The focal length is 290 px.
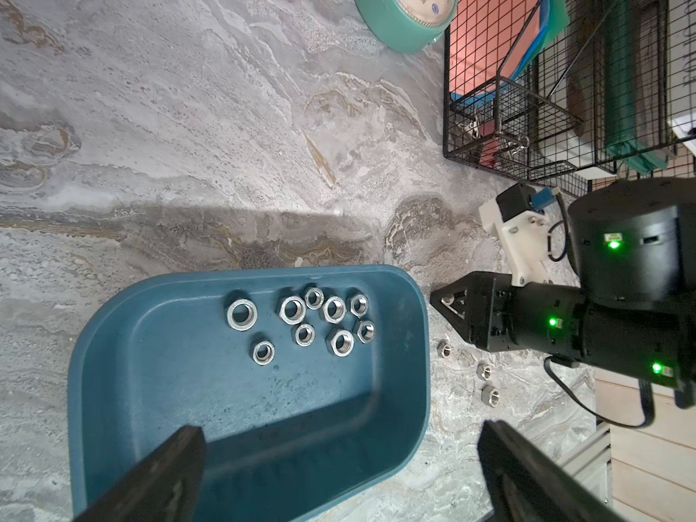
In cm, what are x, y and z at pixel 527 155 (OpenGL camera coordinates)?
(27.7, 15.2, -45.9)

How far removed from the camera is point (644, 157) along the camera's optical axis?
396mm

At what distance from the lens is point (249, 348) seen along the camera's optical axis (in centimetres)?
24.2

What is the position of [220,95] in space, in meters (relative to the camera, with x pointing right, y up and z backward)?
(-0.104, 0.125, -0.238)

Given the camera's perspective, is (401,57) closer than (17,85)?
No

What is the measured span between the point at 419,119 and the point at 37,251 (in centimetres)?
36.2

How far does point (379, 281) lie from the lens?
0.274 metres

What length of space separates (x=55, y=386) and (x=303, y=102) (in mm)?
276

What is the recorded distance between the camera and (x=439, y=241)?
0.362 metres

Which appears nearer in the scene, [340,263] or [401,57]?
[340,263]

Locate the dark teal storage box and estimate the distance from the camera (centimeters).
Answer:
(204, 384), 22.4 centimeters

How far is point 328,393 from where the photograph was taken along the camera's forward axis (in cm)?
27.7

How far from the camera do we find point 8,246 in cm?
17.4

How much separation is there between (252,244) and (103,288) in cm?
10.5

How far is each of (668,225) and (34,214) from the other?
1.202 feet

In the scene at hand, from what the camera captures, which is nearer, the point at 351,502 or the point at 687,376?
the point at 687,376

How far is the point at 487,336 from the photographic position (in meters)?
0.258

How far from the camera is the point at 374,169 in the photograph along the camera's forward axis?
31.4cm
